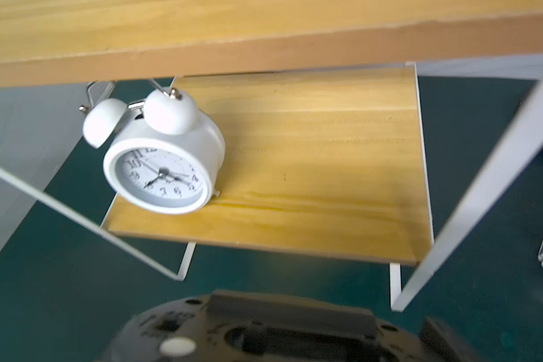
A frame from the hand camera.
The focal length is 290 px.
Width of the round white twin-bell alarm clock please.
~0.089m.
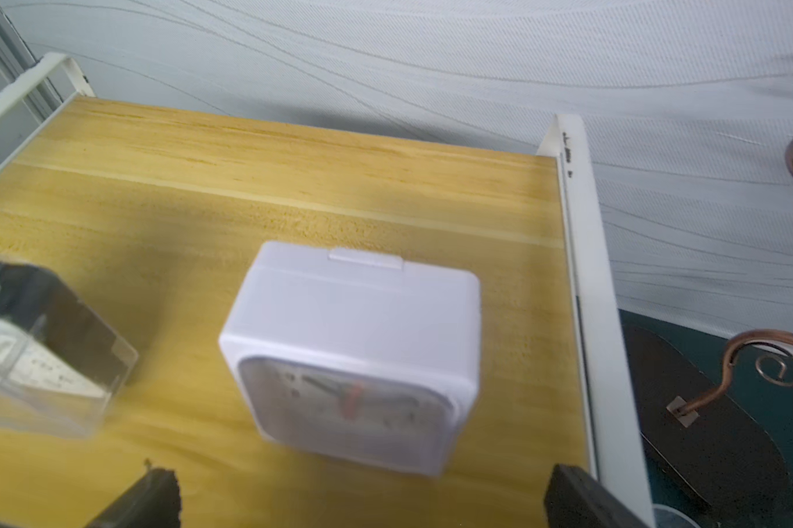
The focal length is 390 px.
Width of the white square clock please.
~0.058m.
